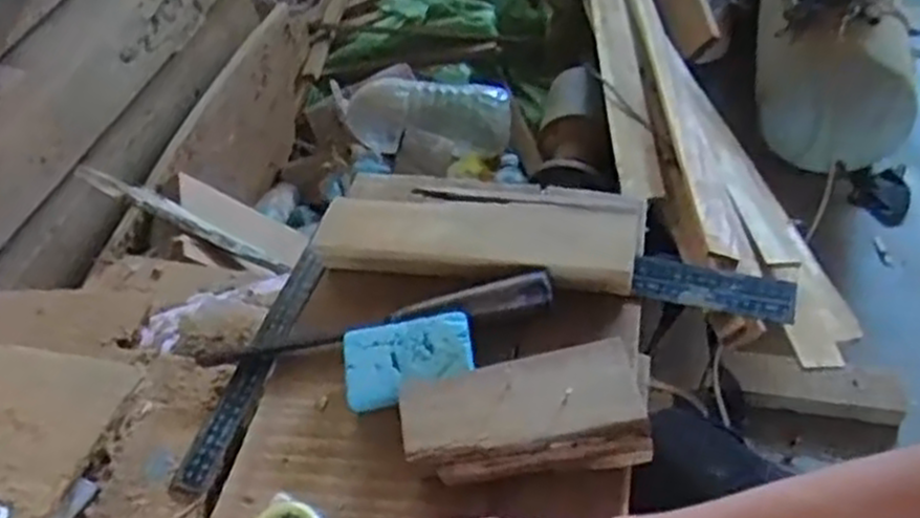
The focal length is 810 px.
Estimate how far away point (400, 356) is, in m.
0.64
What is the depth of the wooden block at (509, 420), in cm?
60.9
